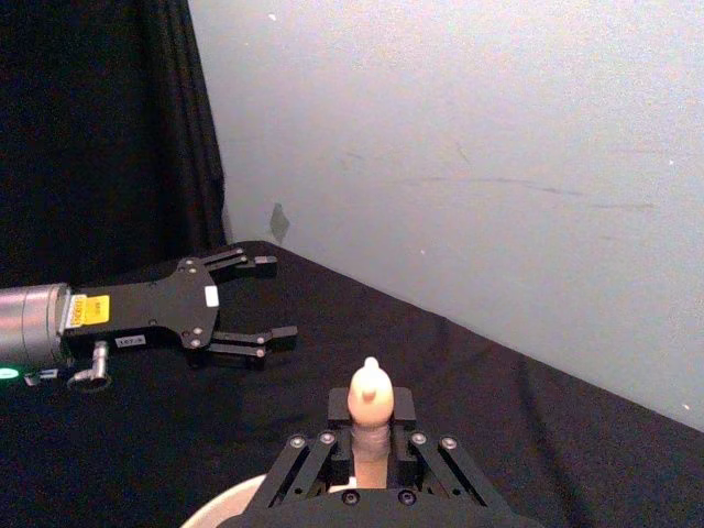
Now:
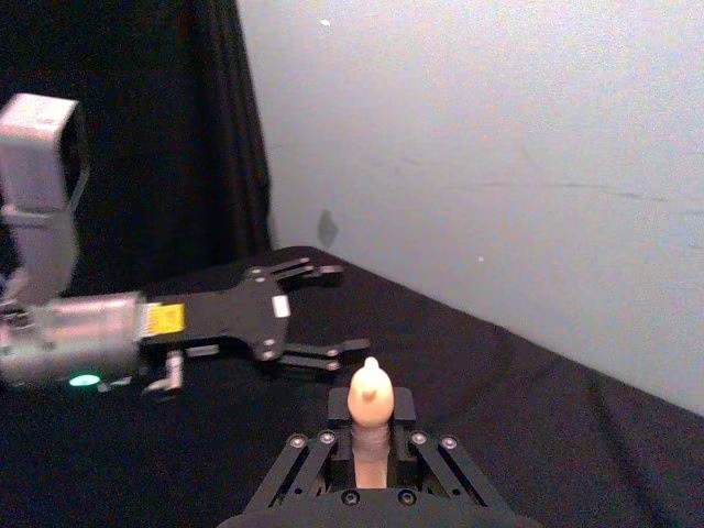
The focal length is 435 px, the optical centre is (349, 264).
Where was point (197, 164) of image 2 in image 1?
[147, 157]
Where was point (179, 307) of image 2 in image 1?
[106, 298]
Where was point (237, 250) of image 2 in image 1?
[189, 245]
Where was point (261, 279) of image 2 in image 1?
[193, 270]
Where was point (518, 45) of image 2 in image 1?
[451, 46]
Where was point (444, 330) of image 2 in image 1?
[387, 320]
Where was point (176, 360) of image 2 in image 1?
[102, 350]
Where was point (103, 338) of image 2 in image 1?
[25, 329]
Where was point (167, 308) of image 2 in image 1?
[93, 299]
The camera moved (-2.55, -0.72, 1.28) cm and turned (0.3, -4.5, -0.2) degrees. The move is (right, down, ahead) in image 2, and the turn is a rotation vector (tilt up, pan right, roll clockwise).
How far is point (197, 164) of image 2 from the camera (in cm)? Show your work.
In image 1: (147, 157)
Lens distortion: small
With the camera's turn undone = (147, 157) rotated by (-0.3, 4.5, 0.2) degrees = (188, 162)
Disparity in x = 188 - 197 = -9 px, too small to triangulate
Depth ≈ 85.7 cm
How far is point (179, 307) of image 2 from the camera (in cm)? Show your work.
In image 1: (106, 298)
Lens distortion: small
With the camera's turn undone = (106, 298) rotated by (-0.3, 4.5, 0.2) degrees = (149, 298)
Disparity in x = 149 - 179 = -30 px
Pixels from centre = 149 - 349 = -200 px
Depth = (focal length · move right - pixels from centre · move ahead) / disparity = (435 · (-2.55) - (-200) · 1.28) / (-30) = (-1109.25 - (-256)) / (-30) = -853.25 / (-30) = 28.4 cm
